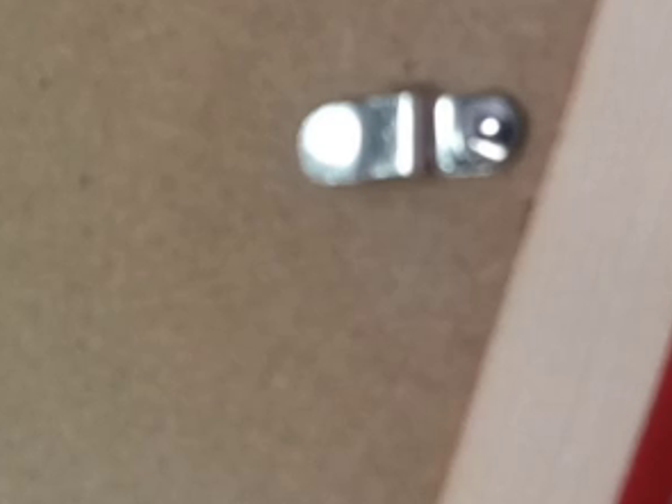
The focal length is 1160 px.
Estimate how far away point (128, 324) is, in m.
0.13
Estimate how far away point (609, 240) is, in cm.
9.7
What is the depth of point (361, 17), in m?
0.12
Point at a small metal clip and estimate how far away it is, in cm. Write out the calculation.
Position in the image: (395, 135)
Edge pixels: (300, 143), (523, 127)
Size in pixels = √((523 - 300)² + (143 - 127)²) = 224 px
Real size ≈ 2.4 cm
Distance from the camera = focal length × real size / size in pixels = 1160 × 2.4 / 224 = 12.4 cm
